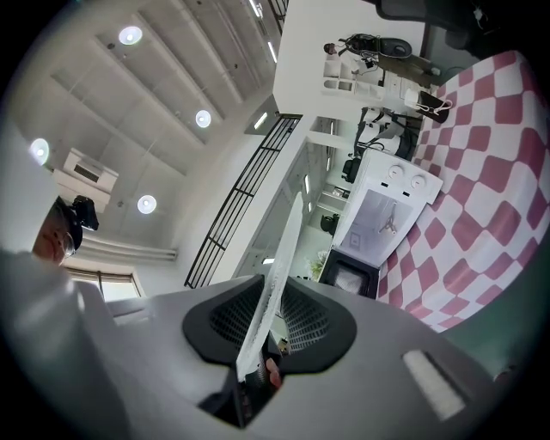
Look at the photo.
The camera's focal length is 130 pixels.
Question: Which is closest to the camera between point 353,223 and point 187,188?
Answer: point 353,223

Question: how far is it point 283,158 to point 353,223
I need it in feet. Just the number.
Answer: 9.6

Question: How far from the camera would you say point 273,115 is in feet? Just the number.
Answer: 13.4

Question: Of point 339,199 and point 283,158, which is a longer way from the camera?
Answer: point 339,199

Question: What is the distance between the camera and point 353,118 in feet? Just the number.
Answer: 8.3

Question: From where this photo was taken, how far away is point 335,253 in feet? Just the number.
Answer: 1.6

